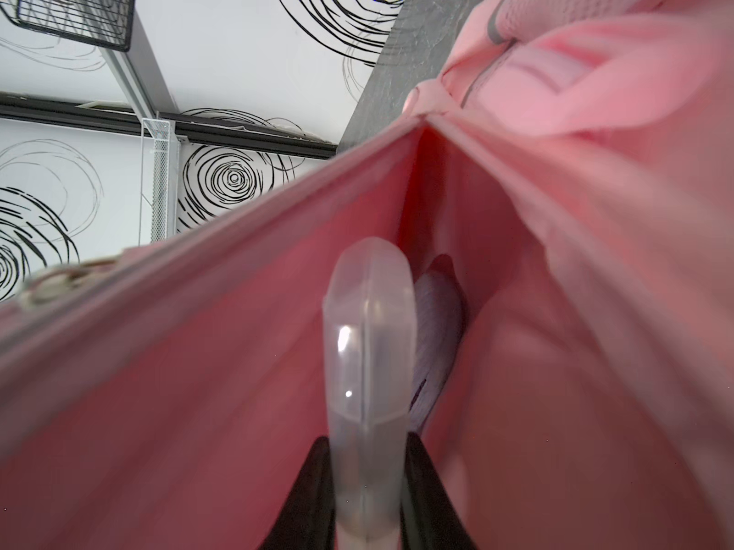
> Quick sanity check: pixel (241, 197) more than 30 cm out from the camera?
yes
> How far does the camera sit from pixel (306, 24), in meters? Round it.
0.50
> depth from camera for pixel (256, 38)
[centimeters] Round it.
53
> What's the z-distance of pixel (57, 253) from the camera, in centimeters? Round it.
61
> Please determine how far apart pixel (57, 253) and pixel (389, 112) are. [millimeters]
700
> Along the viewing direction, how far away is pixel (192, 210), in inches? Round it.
28
